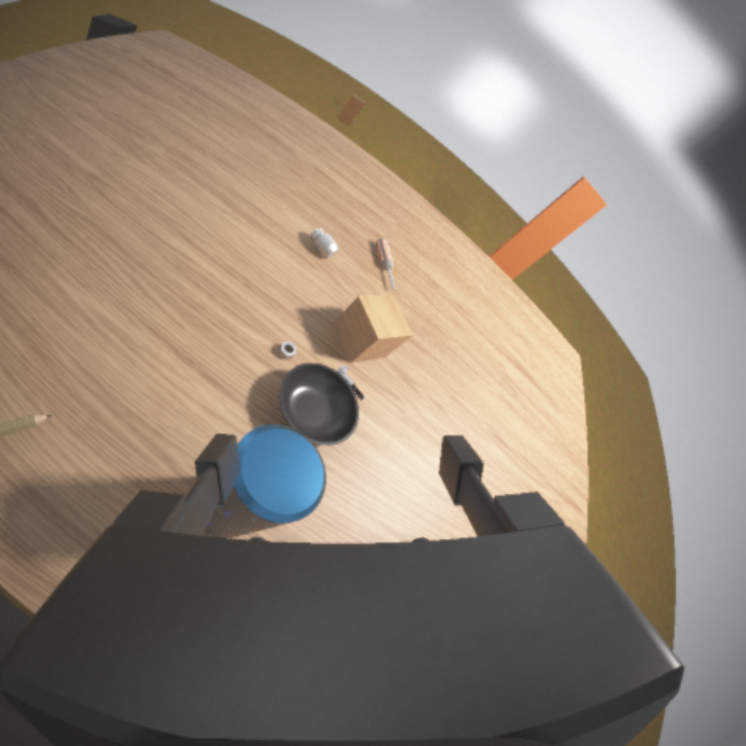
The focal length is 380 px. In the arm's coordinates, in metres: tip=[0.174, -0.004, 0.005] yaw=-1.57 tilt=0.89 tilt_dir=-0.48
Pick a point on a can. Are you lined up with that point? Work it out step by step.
Can: pixel (271, 482)
Spot straight below the gripper: (289, 482)
Gap right in the image ~ -0.010 m
Gap up in the image ~ -0.002 m
Image right, in the arm's axes = (cos(yaw), sin(yaw)) = (cos(-1.57), sin(-1.57)) = (0.001, -1.000)
Image up, in the arm's axes = (-sin(yaw), cos(yaw)) = (1.000, 0.001)
Move = gap right * image right + gap up * image up = -0.010 * (0.001, -1.000) + (-0.002) * (1.000, 0.001) = (-0.002, 0.010) m
New position = tip + move = (0.174, -0.004) + (-0.002, 0.010) = (0.172, 0.006) m
Distance to move = sqrt((-0.002)**2 + 0.010**2) = 0.010 m
Lined up (within 0.02 m)? 0.010 < 0.02, so yes
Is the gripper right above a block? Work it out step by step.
Block: pixel (372, 327)
Spot straight below the gripper: (289, 482)
Gap right in the image ~ 0.113 m
Gap up in the image ~ 0.196 m
Image right, in the arm's axes = (cos(yaw), sin(yaw)) = (cos(-1.57), sin(-1.57)) = (0.001, -1.000)
Image up, in the arm's axes = (-sin(yaw), cos(yaw)) = (1.000, 0.001)
Move = gap right * image right + gap up * image up = 0.113 * (0.001, -1.000) + 0.196 * (1.000, 0.001) = (0.196, -0.113) m
New position = tip + move = (0.174, -0.004) + (0.196, -0.113) = (0.370, -0.117) m
Distance to move = sqrt(0.196**2 + (-0.113)**2) = 0.226 m
Lined up (within 0.02 m)? 0.226 >= 0.02, so no
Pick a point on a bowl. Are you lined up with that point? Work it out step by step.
Bowl: pixel (319, 403)
Spot straight below the gripper: (289, 482)
Gap right in the image ~ 0.079 m
Gap up in the image ~ 0.120 m
Image right, in the arm's axes = (cos(yaw), sin(yaw)) = (cos(-1.57), sin(-1.57)) = (0.001, -1.000)
Image up, in the arm's axes = (-sin(yaw), cos(yaw)) = (1.000, 0.001)
Move = gap right * image right + gap up * image up = 0.079 * (0.001, -1.000) + 0.120 * (1.000, 0.001) = (0.120, -0.079) m
New position = tip + move = (0.174, -0.004) + (0.120, -0.079) = (0.294, -0.083) m
Distance to move = sqrt(0.120**2 + (-0.079)**2) = 0.144 m
Lined up (within 0.02 m)? 0.144 >= 0.02, so no
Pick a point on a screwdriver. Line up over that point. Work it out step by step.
Screwdriver: pixel (386, 258)
Spot straight below the gripper: (289, 482)
Gap right in the image ~ 0.171 m
Gap up in the image ~ 0.371 m
Image right, in the arm's axes = (cos(yaw), sin(yaw)) = (cos(-1.57), sin(-1.57)) = (0.001, -1.000)
Image up, in the arm's axes = (-sin(yaw), cos(yaw)) = (1.000, 0.001)
Move = gap right * image right + gap up * image up = 0.171 * (0.001, -1.000) + 0.371 * (1.000, 0.001) = (0.371, -0.171) m
New position = tip + move = (0.174, -0.004) + (0.371, -0.171) = (0.545, -0.175) m
Distance to move = sqrt(0.371**2 + (-0.171)**2) = 0.409 m
Lined up to begin with (within 0.02 m)? 0.409 >= 0.02, so no
